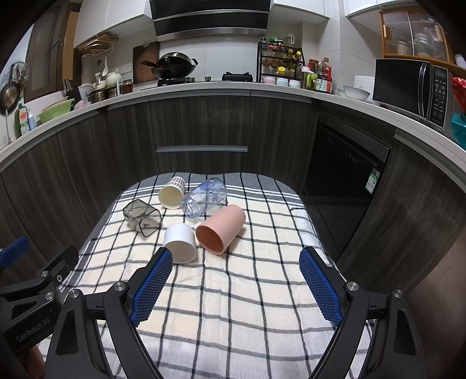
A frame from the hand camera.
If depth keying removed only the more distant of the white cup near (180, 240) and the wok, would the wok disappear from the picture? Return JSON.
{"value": "yes"}
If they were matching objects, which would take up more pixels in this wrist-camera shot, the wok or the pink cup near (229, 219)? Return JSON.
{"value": "the pink cup"}
